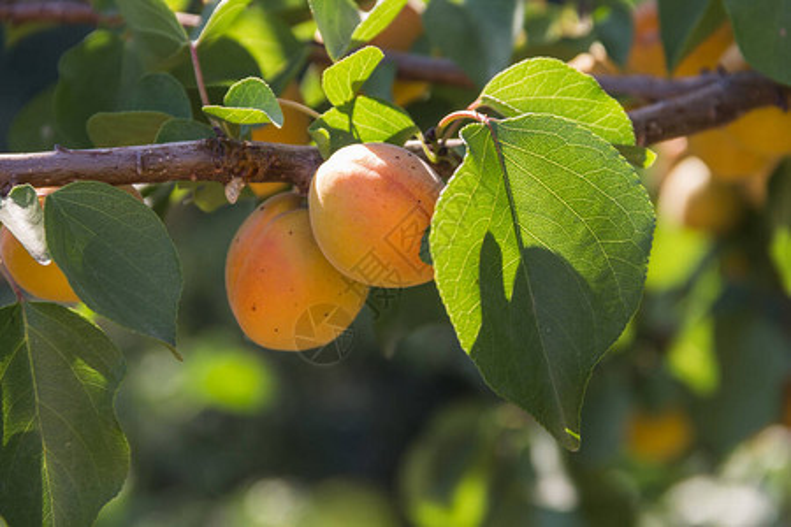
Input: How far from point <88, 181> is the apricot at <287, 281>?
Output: 0.077 metres
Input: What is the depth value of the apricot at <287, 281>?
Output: 0.483 metres
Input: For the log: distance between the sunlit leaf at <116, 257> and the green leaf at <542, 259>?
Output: 0.133 metres
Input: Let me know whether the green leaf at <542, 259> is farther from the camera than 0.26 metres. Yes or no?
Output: yes
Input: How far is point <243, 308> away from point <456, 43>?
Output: 0.175 metres
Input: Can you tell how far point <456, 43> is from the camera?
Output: 0.603 metres
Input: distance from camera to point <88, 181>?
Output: 0.443 metres
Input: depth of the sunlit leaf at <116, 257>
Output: 0.451 metres
